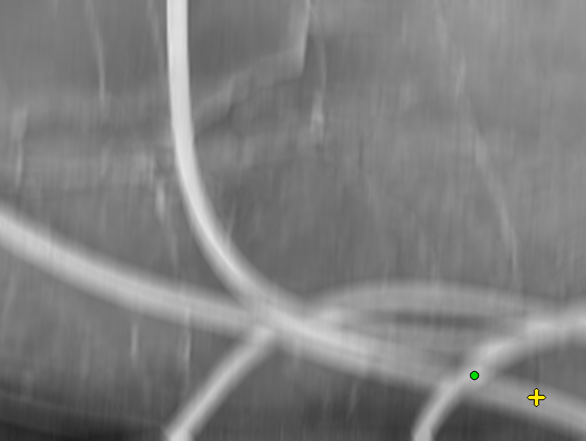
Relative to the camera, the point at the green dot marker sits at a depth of 9.1 centimetres.
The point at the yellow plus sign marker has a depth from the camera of 9.3 centimetres.
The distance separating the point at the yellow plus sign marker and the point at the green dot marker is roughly 0.9 centimetres.
